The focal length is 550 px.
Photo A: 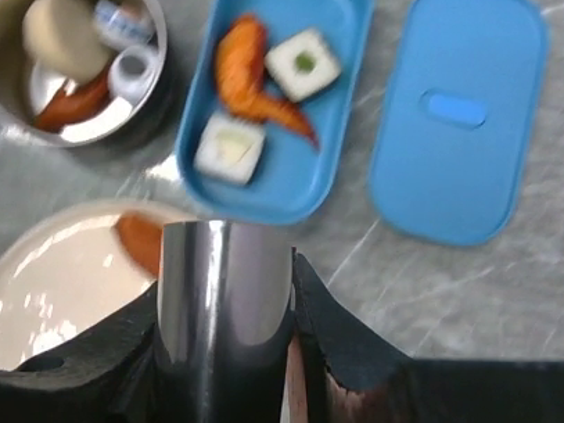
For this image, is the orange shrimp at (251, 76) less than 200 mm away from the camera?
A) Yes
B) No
B) No
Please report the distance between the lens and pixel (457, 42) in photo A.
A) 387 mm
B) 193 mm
A) 387 mm
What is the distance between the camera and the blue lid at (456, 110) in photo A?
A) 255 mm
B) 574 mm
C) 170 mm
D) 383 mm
D) 383 mm
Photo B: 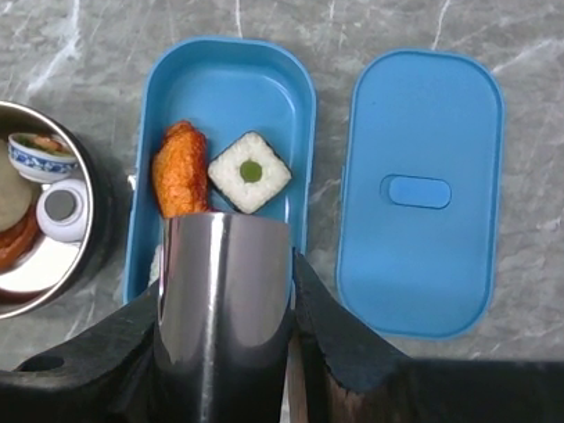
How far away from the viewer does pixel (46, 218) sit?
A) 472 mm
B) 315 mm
B) 315 mm
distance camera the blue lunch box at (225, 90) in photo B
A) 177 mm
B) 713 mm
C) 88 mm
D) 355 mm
D) 355 mm
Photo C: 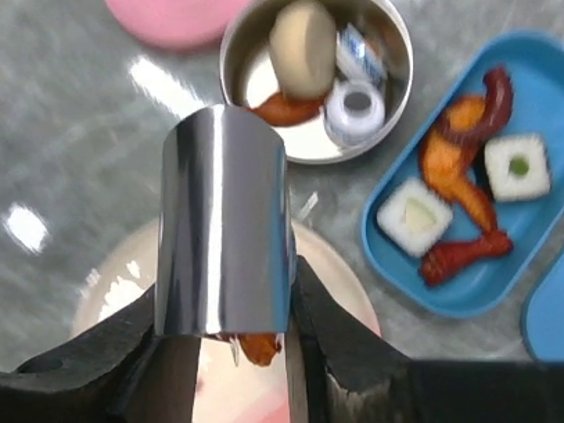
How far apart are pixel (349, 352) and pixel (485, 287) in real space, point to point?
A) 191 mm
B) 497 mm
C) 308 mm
C) 308 mm
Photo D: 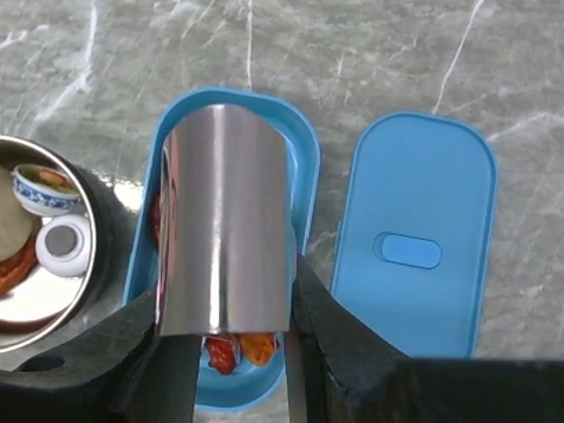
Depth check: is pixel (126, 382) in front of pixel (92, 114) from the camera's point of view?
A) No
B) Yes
B) Yes
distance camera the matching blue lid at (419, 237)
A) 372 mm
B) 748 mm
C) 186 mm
A) 372 mm
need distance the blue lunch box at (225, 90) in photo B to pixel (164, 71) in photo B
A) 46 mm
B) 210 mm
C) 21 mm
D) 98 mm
A) 46 mm
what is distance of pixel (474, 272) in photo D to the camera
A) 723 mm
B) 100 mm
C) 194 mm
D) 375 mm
D) 375 mm
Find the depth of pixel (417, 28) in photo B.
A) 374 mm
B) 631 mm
A) 374 mm
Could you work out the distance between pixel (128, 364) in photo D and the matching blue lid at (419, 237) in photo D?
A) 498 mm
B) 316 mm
B) 316 mm
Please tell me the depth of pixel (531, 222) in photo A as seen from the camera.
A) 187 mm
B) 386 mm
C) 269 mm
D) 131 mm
B) 386 mm
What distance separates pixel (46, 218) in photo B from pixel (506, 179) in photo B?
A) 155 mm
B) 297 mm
B) 297 mm
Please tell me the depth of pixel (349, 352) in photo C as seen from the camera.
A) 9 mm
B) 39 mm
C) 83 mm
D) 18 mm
C) 83 mm
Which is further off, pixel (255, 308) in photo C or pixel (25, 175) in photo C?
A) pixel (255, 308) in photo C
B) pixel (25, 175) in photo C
B) pixel (25, 175) in photo C
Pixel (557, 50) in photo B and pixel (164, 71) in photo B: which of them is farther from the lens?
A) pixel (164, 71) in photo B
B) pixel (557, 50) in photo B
B) pixel (557, 50) in photo B
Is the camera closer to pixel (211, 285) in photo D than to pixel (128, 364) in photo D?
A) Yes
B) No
B) No
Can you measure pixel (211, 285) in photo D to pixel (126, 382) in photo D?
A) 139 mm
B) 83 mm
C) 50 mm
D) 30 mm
D) 30 mm
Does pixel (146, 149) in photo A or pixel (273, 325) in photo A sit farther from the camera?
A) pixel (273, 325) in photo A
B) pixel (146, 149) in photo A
B) pixel (146, 149) in photo A
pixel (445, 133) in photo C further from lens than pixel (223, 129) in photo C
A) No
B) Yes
B) Yes
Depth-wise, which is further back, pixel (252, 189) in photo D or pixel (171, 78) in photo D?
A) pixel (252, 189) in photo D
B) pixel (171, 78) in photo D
B) pixel (171, 78) in photo D
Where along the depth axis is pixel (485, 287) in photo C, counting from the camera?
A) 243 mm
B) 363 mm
B) 363 mm
